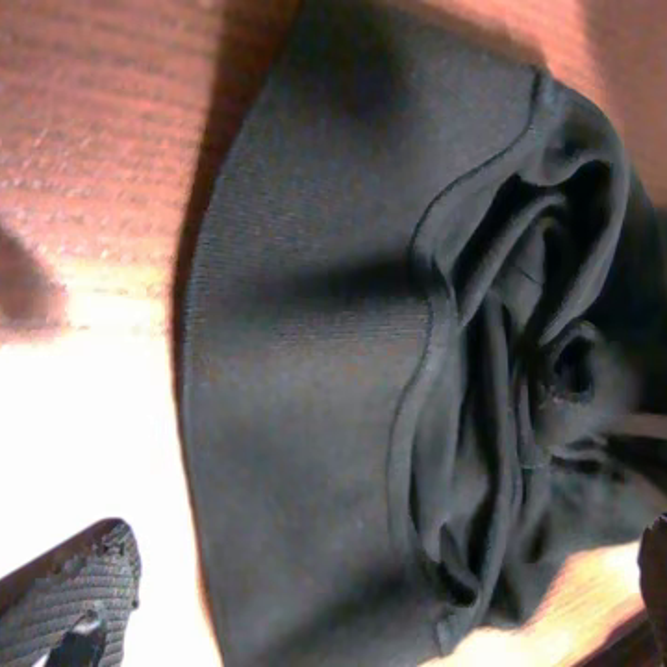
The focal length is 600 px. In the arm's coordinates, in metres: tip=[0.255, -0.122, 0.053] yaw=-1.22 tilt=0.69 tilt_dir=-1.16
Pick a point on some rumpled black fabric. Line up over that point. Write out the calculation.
Rumpled black fabric: at (332, 371)
Spot straight below the gripper: (213, 393)
Error right in the picture ≈ 0.029 m
Error up in the picture ≈ -0.002 m
Picture right, in the arm's axes = (cos(yaw), sin(yaw)) = (cos(-1.22), sin(-1.22)) = (0.344, -0.939)
Picture up, in the arm's axes = (-sin(yaw), cos(yaw)) = (0.939, 0.344)
Move = error right · picture right + error up · picture up = 0.029 · (0.344, -0.939) + (-0.002) · (0.939, 0.344) = (0.008, -0.028) m
New position = tip + move = (0.255, -0.122) + (0.008, -0.028) = (0.263, -0.150) m
Length of the move = √(0.008² + (-0.028)²) = 0.029 m
Lined up before moving (within 0.02 m)? 0.029 ≥ 0.02, so no
